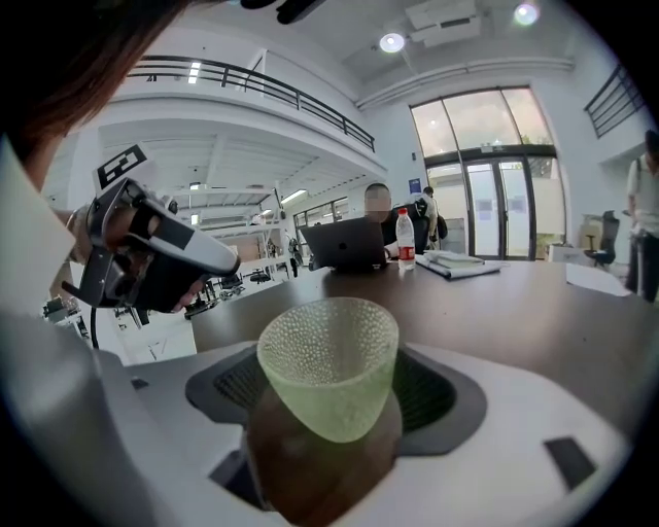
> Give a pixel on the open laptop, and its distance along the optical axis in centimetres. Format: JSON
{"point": [350, 246], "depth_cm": 58}
